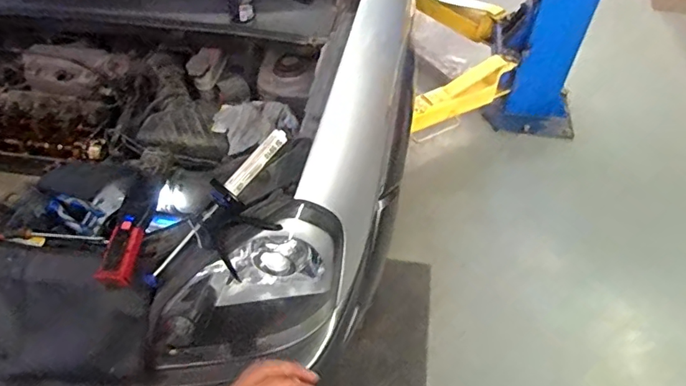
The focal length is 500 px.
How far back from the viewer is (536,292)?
2195 millimetres

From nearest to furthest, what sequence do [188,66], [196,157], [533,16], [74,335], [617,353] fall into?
[74,335] < [196,157] < [188,66] < [617,353] < [533,16]

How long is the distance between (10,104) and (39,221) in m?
0.707

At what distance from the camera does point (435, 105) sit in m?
2.246

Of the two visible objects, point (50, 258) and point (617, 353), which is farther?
point (617, 353)

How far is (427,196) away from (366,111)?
107.9 cm

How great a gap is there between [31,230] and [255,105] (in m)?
0.531

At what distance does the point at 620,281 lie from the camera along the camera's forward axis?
2.209 metres

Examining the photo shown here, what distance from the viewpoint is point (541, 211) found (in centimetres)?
233.1

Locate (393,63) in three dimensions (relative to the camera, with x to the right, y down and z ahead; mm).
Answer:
(133, -345, 1330)

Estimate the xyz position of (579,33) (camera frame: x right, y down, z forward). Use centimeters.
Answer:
(105.3, -71.5, 230.3)

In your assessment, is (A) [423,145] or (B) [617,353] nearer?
(B) [617,353]

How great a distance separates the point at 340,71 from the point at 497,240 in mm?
1440

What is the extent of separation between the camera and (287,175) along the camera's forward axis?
93.9 centimetres

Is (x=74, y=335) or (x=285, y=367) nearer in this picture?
(x=285, y=367)

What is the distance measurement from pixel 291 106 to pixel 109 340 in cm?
61.6

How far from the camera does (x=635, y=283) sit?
2.197 metres

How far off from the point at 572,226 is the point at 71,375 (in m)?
2.110

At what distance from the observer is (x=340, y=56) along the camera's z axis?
1088mm

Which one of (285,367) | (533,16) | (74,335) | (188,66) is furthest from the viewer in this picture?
(533,16)

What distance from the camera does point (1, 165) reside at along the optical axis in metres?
1.287

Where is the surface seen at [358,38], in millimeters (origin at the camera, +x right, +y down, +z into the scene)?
(35, -369, 1192)

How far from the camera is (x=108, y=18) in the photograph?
1.240 m
